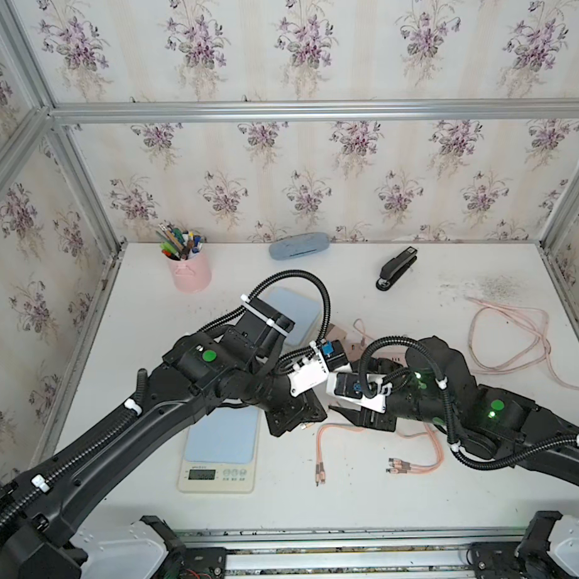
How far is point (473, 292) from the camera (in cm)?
112.3
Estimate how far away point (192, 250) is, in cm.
104.4
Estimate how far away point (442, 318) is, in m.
1.08
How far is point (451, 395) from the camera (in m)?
0.56
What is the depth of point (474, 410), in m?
0.57
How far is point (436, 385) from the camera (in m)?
0.54
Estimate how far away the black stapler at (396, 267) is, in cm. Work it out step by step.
Real span ≈ 14.9 cm
Edge pixels: (375, 286), (417, 248)
Span in the image = √((417 - 375)² + (286 - 248)²) = 57 px
Focal length ≈ 460 px
Depth = focal length × real span / span in the image = 460 × 14.9 / 57 = 120.2 cm
